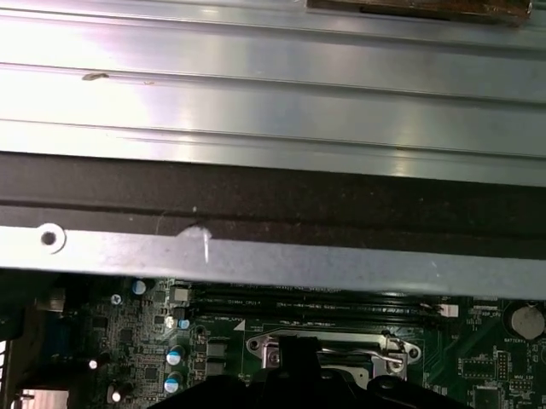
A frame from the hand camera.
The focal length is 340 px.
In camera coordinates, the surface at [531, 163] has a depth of 24.4 cm.
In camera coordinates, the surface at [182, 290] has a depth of 18.1 cm.
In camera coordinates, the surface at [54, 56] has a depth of 23.5 cm.
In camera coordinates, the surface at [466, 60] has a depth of 24.2 cm.
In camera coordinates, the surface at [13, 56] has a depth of 23.3 cm.
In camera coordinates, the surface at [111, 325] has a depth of 19.5 cm.
